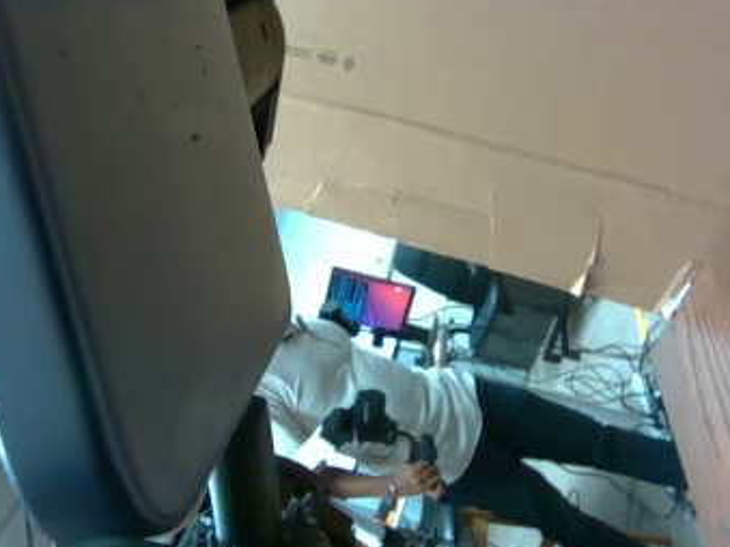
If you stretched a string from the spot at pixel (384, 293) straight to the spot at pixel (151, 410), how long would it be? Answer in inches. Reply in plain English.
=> As the crow flies, the spot at pixel (384, 293) to the spot at pixel (151, 410) is 135.8 inches.
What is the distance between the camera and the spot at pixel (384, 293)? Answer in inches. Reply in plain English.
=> The spot at pixel (384, 293) sits 137.7 inches from the camera.
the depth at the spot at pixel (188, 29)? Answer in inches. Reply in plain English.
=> Relative to the camera, the spot at pixel (188, 29) sits at a depth of 3.3 inches.
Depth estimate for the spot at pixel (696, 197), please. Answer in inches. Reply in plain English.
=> As far as I can tell, the spot at pixel (696, 197) is 32.6 inches from the camera.
